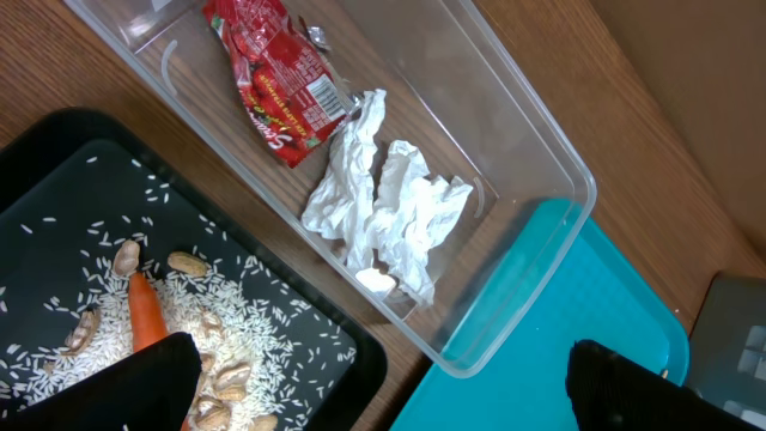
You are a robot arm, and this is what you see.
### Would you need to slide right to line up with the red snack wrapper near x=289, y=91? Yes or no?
no

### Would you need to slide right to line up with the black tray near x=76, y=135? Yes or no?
no

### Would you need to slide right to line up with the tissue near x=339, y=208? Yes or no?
no

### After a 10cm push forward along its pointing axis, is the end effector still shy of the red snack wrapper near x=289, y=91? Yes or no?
yes

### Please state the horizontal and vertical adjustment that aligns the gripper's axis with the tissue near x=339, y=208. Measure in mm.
34mm left and 53mm down

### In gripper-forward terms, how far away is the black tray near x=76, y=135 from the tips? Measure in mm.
174mm

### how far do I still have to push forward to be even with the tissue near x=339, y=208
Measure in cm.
19.8cm

